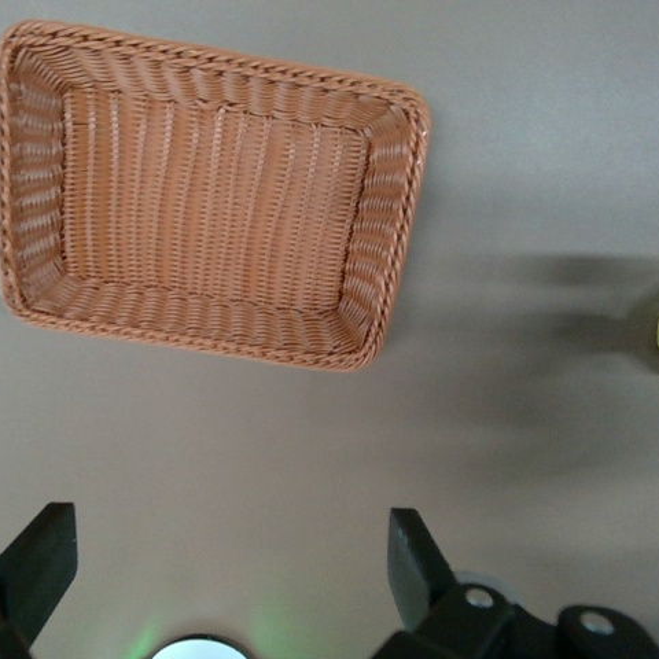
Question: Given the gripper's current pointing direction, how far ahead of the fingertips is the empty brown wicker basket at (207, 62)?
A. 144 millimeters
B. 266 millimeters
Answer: B

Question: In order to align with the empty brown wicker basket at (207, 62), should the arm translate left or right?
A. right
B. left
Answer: B

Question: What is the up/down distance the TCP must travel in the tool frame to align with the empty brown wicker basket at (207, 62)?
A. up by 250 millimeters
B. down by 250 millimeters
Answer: A

